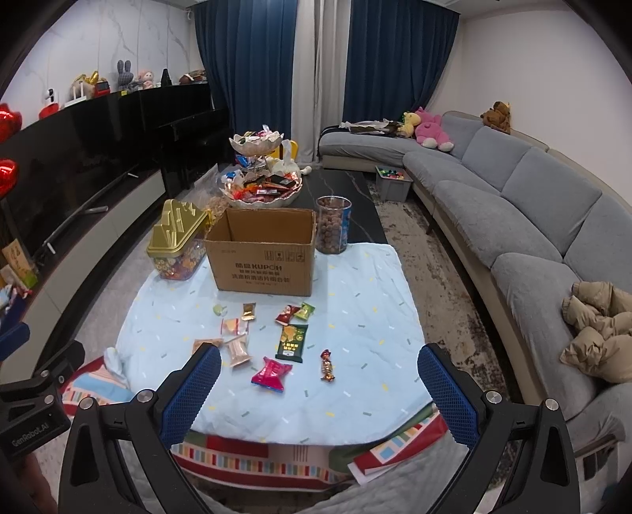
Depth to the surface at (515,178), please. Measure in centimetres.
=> around 117.7 centimetres
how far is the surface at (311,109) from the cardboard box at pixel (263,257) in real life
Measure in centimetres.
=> around 247.4 centimetres
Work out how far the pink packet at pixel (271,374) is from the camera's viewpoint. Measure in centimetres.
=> around 38.8 centimetres
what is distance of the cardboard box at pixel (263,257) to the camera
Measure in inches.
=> around 19.3 inches
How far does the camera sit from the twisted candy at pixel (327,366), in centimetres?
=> around 41.9 centimetres
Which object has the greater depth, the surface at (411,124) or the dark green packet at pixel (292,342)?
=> the surface at (411,124)
